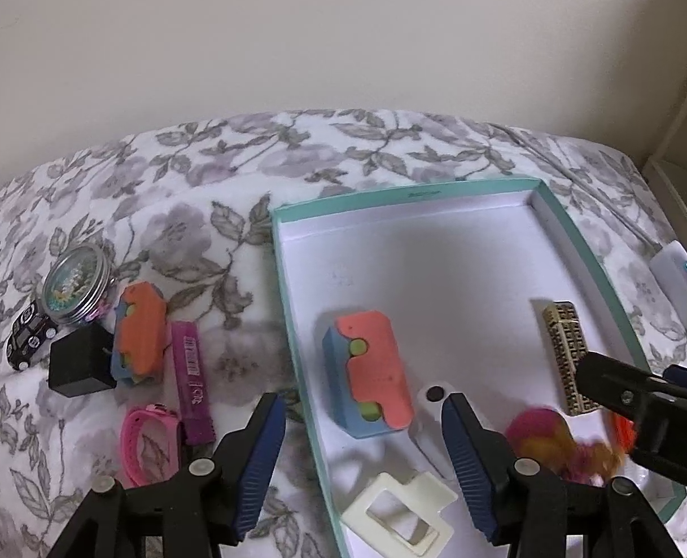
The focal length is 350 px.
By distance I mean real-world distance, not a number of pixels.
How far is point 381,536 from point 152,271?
243mm

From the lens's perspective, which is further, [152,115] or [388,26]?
[152,115]

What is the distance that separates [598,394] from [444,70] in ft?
1.191

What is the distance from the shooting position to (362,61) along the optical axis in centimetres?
32.7

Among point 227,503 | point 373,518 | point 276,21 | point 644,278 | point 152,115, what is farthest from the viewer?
point 152,115

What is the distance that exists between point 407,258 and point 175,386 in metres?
0.182

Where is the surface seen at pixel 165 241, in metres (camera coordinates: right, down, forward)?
(-0.148, -0.034, 0.261)

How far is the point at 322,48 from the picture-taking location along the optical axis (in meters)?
0.315

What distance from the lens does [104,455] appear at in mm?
169

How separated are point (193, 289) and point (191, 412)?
0.094 m

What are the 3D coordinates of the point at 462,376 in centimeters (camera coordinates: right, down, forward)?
(7.3, 5.9, 19.8)

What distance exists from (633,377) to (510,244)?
7.16 inches

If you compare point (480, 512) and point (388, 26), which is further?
point (388, 26)

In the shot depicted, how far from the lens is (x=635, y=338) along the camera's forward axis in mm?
179

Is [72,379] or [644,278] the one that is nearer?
[72,379]

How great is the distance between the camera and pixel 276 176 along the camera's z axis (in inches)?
11.47

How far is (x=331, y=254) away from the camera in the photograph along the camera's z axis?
0.814 ft

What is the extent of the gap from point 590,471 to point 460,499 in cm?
7.5

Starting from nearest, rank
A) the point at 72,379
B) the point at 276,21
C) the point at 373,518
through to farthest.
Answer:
the point at 373,518, the point at 72,379, the point at 276,21

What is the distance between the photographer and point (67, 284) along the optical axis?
21.0cm

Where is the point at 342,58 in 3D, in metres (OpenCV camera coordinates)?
(-0.004, -0.242, 0.323)

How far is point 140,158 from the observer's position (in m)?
0.333

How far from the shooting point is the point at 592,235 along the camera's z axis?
268 mm
